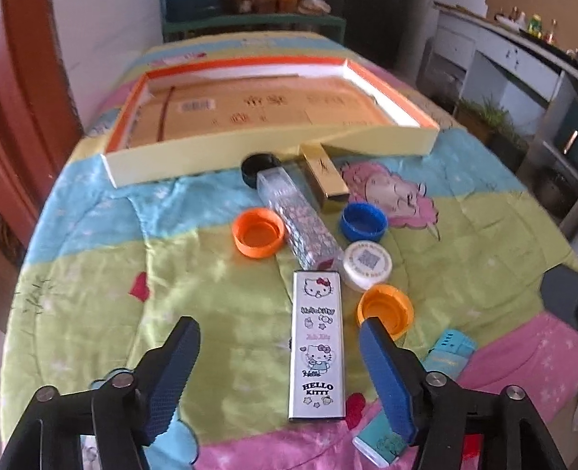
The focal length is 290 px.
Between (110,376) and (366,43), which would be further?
(366,43)

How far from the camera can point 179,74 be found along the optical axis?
0.34 meters

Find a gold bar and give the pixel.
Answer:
(326,174)

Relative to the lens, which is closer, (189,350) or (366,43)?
(189,350)

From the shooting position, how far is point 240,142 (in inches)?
8.26

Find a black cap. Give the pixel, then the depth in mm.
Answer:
(258, 167), 209 mm

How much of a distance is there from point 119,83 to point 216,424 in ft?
1.74

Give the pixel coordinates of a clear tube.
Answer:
(299, 222)

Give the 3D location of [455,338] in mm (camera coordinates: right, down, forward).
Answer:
(90, 55, 131)

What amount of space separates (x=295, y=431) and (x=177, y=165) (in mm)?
195

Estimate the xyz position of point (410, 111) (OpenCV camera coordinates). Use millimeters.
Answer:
(135, -137, 281)

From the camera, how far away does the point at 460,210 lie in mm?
215

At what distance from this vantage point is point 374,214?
191mm

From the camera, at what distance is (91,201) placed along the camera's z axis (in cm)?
19.5

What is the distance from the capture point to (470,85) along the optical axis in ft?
3.76

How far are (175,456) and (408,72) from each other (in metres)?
2.76

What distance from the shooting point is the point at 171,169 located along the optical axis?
0.683ft

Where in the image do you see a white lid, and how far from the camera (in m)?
(367,263), 0.158 m

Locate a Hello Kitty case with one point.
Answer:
[317,338]

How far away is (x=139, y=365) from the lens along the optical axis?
0.251 feet

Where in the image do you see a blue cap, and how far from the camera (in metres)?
[364, 220], 0.192 metres

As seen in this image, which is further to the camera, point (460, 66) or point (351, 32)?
point (351, 32)

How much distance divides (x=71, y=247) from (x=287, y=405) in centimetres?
17.7
